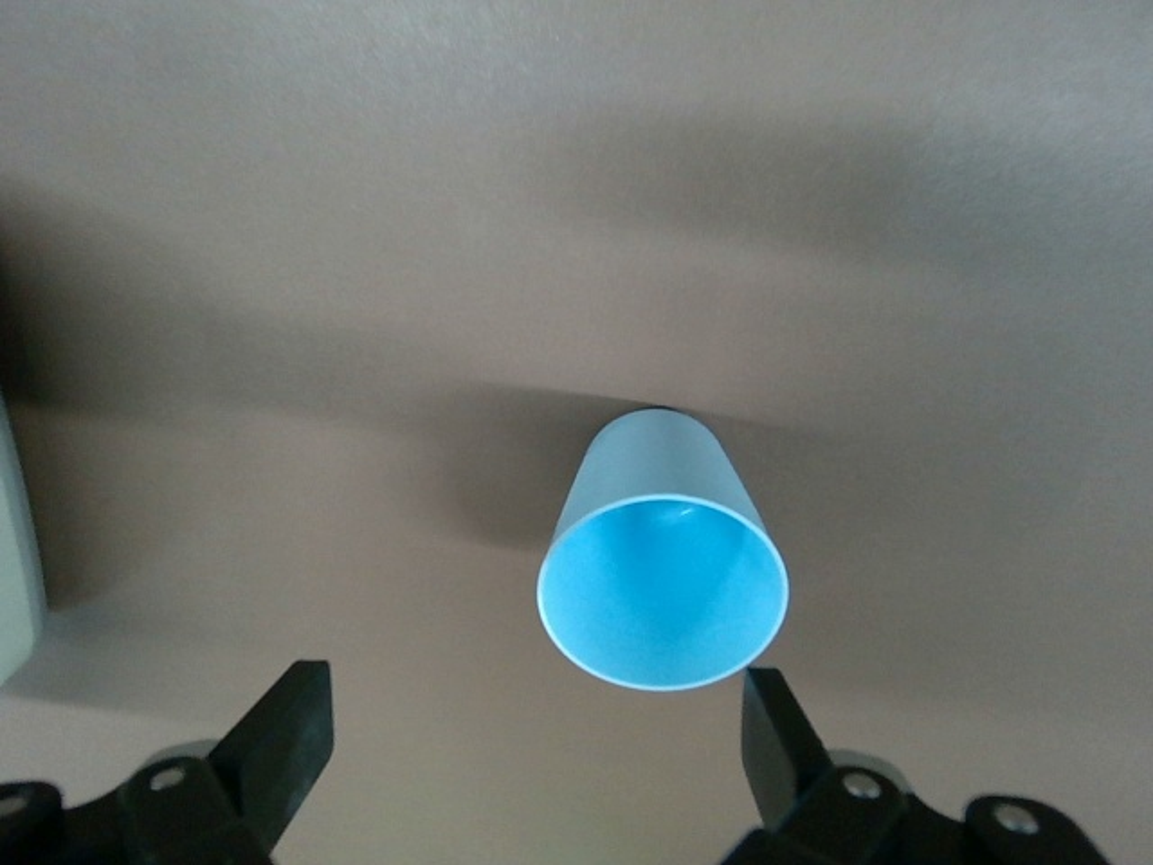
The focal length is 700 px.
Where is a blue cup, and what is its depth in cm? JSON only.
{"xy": [662, 590], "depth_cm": 26.7}
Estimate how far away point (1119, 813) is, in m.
0.370
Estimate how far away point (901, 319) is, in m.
0.255
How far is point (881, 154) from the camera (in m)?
0.230
